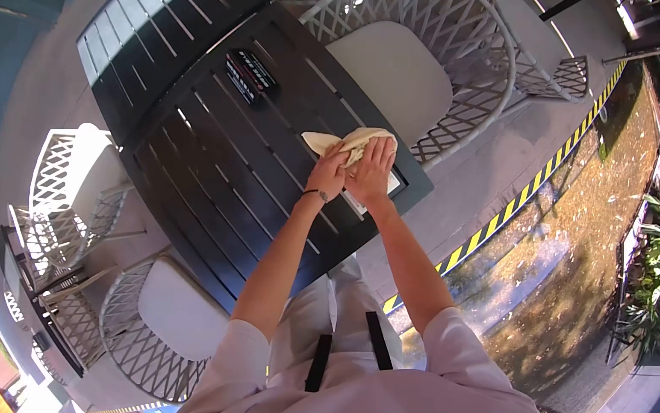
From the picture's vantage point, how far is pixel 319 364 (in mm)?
499

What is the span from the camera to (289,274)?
0.404m

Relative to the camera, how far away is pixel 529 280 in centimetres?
156.3

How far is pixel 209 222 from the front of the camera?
63.4 cm

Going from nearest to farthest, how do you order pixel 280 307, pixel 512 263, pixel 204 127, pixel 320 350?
1. pixel 280 307
2. pixel 320 350
3. pixel 204 127
4. pixel 512 263

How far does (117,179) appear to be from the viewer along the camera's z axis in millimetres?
965

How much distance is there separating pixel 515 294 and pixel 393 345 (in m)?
1.665

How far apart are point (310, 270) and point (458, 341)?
1.410ft

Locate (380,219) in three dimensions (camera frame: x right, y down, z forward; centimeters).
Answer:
(9.4, 2.5, 48.4)

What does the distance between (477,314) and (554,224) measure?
3.117 ft

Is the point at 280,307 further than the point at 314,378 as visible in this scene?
No

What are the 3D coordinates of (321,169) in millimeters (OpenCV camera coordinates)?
(-16, -70, 502)

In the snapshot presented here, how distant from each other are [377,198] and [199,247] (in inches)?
19.30

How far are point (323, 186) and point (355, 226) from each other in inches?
8.31

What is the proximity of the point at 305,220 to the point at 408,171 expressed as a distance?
0.298m

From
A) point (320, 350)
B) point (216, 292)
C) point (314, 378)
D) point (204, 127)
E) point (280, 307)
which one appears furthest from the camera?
point (216, 292)

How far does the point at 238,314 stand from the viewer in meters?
0.329

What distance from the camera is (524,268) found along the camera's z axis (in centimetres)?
155.5

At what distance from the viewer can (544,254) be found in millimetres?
1546

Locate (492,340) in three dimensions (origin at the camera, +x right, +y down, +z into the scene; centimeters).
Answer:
(133.7, 113.0, 165.6)

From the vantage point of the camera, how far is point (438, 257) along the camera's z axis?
1.405 metres

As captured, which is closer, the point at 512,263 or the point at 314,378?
the point at 314,378

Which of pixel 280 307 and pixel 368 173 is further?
pixel 368 173
